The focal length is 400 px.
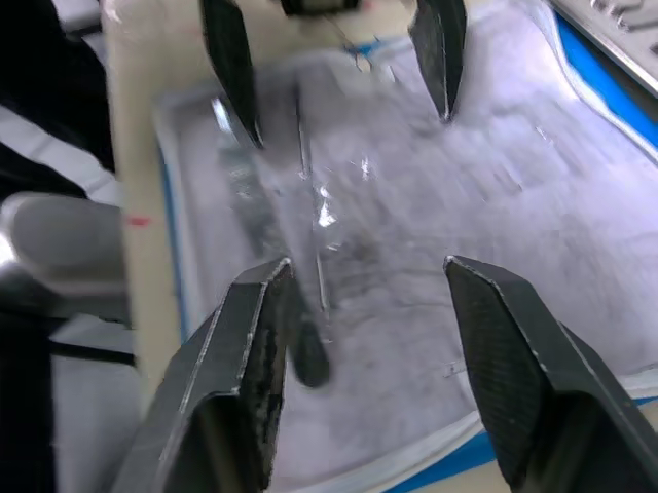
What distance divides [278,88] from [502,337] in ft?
0.531

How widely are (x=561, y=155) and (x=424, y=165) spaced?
57 mm

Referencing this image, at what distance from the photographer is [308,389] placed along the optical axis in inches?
5.03

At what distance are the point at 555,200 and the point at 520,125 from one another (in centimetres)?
4.0

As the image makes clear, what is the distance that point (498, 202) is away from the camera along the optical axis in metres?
0.157

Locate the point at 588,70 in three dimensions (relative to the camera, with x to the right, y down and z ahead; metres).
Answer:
(0.120, -0.080, 0.185)

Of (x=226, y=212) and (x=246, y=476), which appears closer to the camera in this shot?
(x=246, y=476)

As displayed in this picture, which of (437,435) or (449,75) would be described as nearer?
(437,435)

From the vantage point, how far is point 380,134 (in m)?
0.176

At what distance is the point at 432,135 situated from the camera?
0.175 m

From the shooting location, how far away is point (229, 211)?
162 millimetres

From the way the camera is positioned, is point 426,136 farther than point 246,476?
Yes

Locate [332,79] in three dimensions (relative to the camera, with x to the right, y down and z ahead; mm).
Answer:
(1, -79, 195)

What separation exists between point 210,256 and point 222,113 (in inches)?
2.93

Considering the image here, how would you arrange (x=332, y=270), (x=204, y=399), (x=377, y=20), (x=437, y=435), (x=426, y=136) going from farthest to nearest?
1. (x=377, y=20)
2. (x=426, y=136)
3. (x=332, y=270)
4. (x=437, y=435)
5. (x=204, y=399)

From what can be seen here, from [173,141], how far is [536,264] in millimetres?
159

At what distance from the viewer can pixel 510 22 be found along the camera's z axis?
20.5 cm

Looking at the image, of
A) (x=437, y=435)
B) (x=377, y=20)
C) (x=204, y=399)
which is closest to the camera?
(x=204, y=399)

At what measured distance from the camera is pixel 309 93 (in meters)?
0.190

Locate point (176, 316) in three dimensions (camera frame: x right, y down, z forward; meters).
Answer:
(-0.055, 0.027, 0.145)

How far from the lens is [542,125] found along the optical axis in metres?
0.174

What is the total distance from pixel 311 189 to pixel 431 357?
0.078 m

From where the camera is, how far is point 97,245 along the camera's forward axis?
0.967 feet
